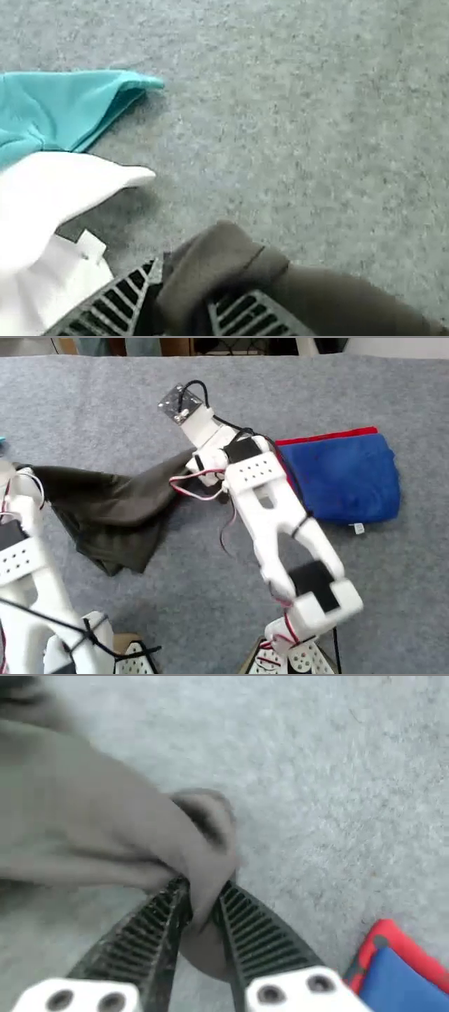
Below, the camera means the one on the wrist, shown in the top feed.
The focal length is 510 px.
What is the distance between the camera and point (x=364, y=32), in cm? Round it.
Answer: It's 36 centimeters away.
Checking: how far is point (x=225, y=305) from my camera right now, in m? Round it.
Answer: 0.11 meters or so.
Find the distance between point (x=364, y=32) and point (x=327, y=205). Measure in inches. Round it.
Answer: About 6 inches.
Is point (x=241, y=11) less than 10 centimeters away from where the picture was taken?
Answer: no
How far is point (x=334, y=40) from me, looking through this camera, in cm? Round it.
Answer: 35 centimeters or so.
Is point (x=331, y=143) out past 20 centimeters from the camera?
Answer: yes
